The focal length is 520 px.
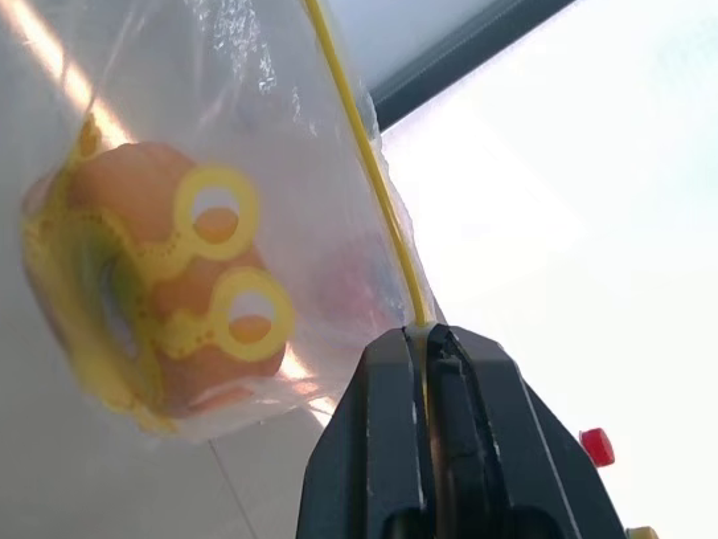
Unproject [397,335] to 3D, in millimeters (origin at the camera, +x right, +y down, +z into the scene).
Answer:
(6, 11, 86)

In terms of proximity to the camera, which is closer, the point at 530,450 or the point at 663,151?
the point at 530,450

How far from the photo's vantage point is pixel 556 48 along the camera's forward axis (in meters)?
0.783

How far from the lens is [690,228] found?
719 millimetres

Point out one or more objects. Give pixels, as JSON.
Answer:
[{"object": "snacks", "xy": [160, 288]}]

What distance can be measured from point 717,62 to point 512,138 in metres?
0.284

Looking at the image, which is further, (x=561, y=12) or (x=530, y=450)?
(x=561, y=12)

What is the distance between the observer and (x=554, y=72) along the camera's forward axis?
78.8 centimetres

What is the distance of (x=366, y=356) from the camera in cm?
7.9

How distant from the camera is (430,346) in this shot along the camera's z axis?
8.5 centimetres

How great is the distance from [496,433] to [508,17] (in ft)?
2.928

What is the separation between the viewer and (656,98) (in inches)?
28.74

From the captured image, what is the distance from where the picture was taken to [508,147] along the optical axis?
83.1 centimetres

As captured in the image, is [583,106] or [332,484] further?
[583,106]

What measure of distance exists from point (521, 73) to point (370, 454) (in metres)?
0.853

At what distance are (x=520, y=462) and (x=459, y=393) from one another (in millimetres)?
14

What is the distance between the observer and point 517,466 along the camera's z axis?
6.0 centimetres

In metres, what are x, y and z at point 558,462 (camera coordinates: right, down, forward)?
(0.024, 0.024, 0.062)
